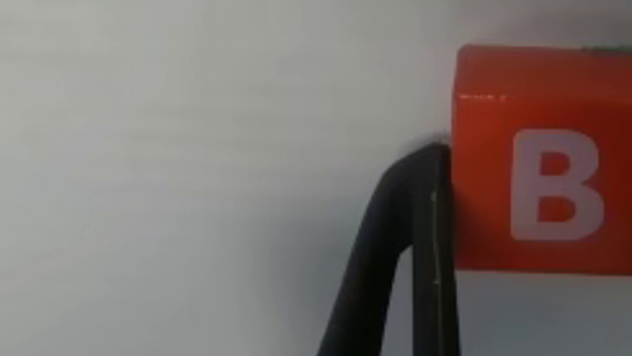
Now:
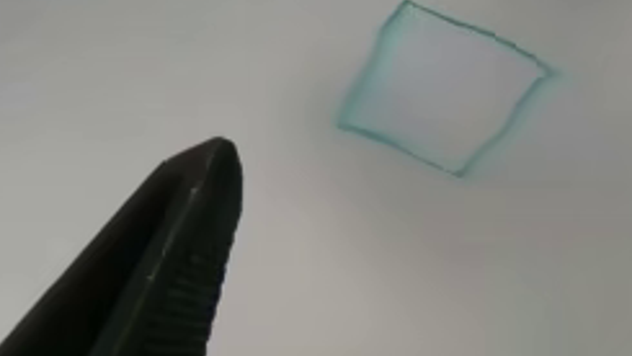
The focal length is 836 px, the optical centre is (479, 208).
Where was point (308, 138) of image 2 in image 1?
out of view
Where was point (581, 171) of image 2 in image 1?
out of view
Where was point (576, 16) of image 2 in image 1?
out of view
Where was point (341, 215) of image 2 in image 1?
out of view
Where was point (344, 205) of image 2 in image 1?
out of view
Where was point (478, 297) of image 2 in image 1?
out of view
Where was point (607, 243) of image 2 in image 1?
out of view
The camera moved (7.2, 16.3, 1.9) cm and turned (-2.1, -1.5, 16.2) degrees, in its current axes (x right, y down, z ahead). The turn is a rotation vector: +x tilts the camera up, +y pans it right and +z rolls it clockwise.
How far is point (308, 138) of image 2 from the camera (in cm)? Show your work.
Same point in image 1: out of view, so can't triangulate
Depth ≈ 22.1 cm
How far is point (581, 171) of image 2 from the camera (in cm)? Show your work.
Same point in image 1: out of view, so can't triangulate
Depth ≈ 23.8 cm
